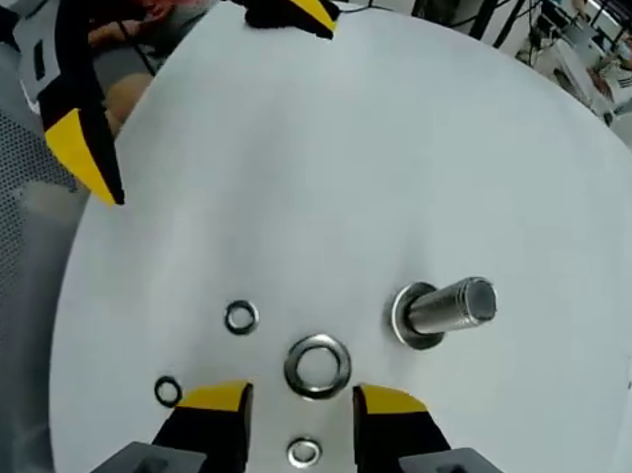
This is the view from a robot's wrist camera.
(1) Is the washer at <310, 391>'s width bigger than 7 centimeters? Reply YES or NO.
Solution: NO
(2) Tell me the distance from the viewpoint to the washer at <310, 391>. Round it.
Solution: about 14 centimeters
